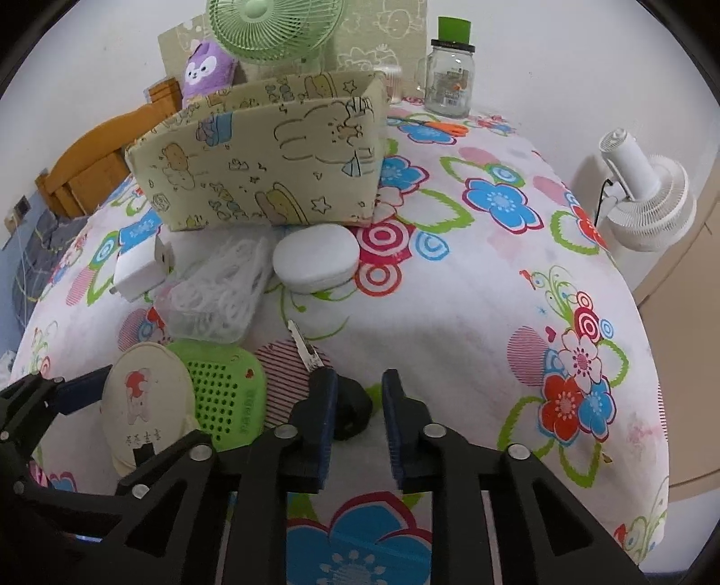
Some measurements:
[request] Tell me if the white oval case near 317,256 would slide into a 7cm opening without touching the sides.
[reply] yes
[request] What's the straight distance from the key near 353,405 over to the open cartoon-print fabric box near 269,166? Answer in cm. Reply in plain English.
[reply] The segment joining the key near 353,405 and the open cartoon-print fabric box near 269,166 has a length of 15.1cm.
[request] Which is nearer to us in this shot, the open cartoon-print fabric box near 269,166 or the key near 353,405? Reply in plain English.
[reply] Of the open cartoon-print fabric box near 269,166 and the key near 353,405, the camera is closer to the key.
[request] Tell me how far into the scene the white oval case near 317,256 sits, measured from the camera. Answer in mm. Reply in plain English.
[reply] Measured from the camera, the white oval case near 317,256 is 167mm away.
